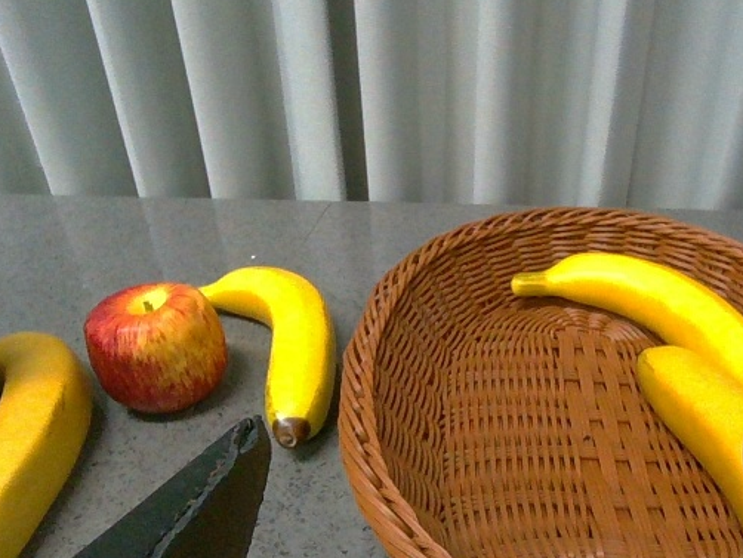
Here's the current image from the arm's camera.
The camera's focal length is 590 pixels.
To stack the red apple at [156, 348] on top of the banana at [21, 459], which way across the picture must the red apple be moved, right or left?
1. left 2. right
1
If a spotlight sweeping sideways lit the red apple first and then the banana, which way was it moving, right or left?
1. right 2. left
2
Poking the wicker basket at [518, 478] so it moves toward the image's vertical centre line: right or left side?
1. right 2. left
1
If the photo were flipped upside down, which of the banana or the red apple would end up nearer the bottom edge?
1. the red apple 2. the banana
1
